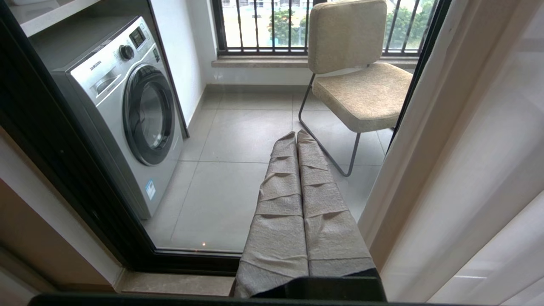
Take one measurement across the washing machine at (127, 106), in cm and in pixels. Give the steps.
True span ≈ 84.6 cm
Opposite edges: (81, 18), (168, 182)
Span in pixels = √((168 − 81)² + (182 − 18)²) = 186 px
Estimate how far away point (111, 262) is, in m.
1.075
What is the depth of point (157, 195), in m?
1.397
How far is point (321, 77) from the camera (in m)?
1.628
